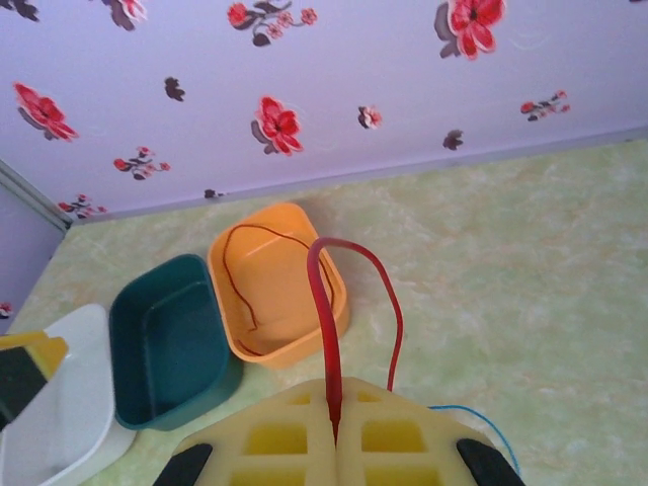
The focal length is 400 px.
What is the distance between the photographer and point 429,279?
1.767 feet

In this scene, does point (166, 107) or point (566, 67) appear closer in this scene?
point (566, 67)

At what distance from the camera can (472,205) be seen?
59.2 cm

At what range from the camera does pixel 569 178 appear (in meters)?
0.568

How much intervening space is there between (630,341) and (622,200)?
0.666 feet

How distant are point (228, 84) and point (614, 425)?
656 mm

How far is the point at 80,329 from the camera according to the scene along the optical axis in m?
0.628

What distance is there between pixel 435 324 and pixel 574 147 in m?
0.368

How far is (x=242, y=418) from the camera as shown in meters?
0.072

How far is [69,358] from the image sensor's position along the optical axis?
0.637 m

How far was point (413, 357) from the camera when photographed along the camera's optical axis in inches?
18.98

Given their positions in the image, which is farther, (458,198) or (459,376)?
(458,198)

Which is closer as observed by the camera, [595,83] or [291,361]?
[291,361]

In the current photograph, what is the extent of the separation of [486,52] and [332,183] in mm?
316

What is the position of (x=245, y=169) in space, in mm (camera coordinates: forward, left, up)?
(757, 156, 142)

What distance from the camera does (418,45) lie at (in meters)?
0.541

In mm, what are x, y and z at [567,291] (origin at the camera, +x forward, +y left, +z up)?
(474, -292, -57)
